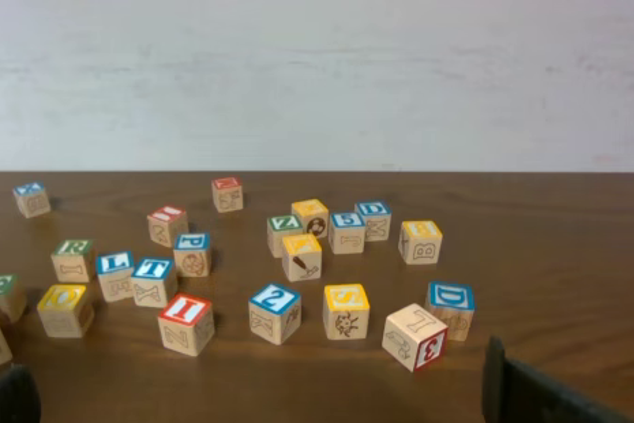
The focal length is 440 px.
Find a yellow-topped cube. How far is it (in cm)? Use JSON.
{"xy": [345, 304], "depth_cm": 32.1}
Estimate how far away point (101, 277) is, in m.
0.365
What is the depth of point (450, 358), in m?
0.308
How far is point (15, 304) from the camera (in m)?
0.361
